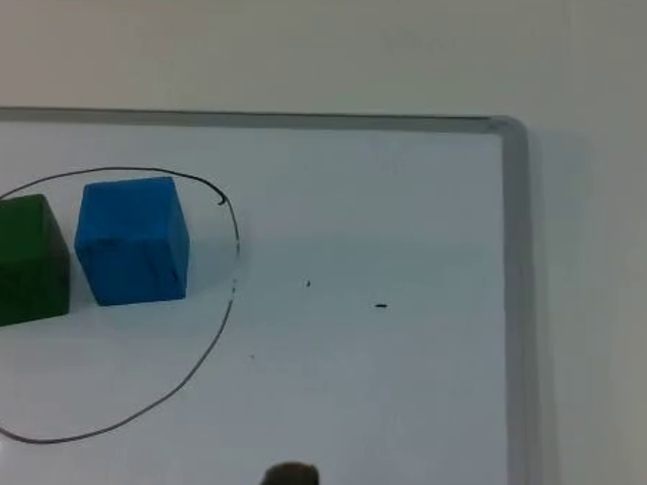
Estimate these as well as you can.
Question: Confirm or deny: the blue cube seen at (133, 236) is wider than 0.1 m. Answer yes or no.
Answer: no

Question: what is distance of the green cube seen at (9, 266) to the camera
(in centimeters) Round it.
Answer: 45

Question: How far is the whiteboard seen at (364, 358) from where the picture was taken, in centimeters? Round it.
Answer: 46

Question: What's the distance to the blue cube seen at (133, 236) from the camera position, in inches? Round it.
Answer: 18

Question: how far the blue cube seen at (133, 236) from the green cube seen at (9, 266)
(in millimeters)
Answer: 64

